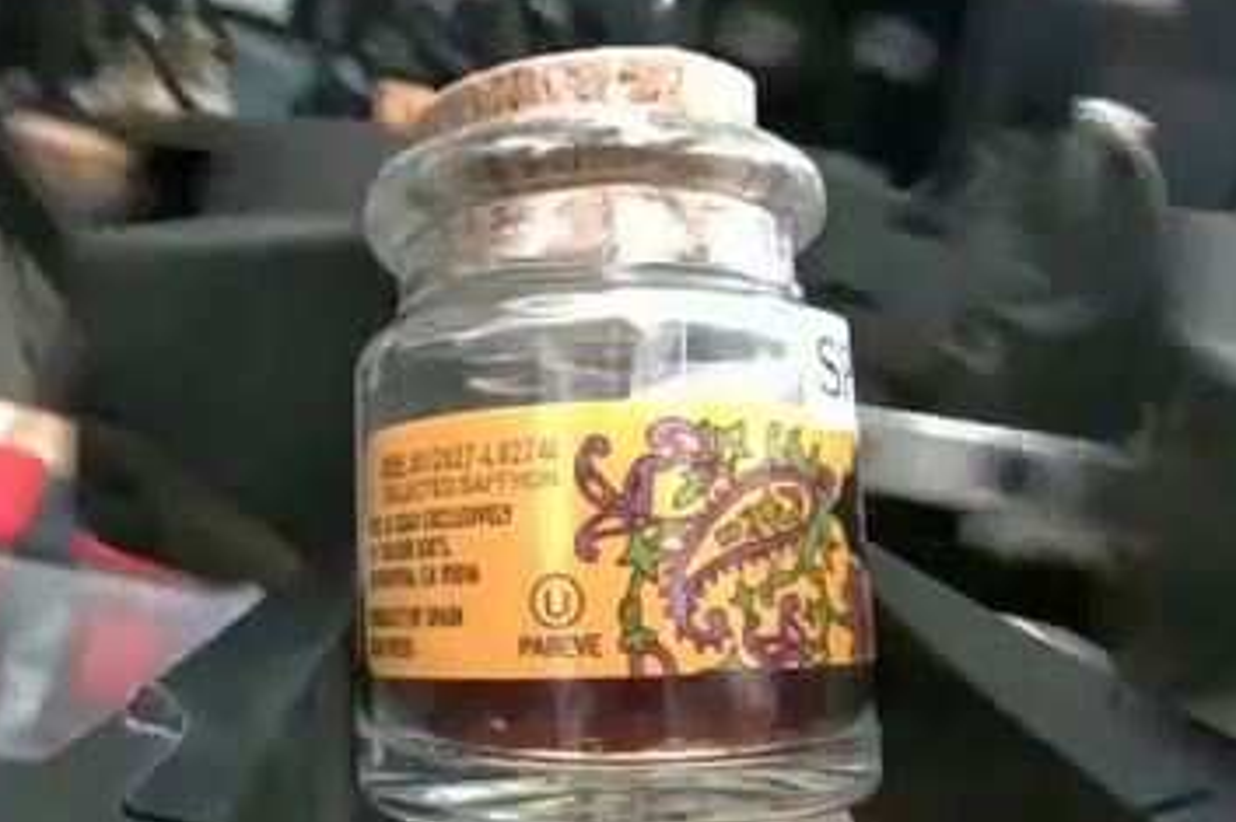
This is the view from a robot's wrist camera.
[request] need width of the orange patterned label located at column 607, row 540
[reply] 0.019 meters
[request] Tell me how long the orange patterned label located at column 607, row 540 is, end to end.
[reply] 0.039 meters
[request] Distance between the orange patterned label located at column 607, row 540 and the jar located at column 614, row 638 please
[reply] 0.007 meters
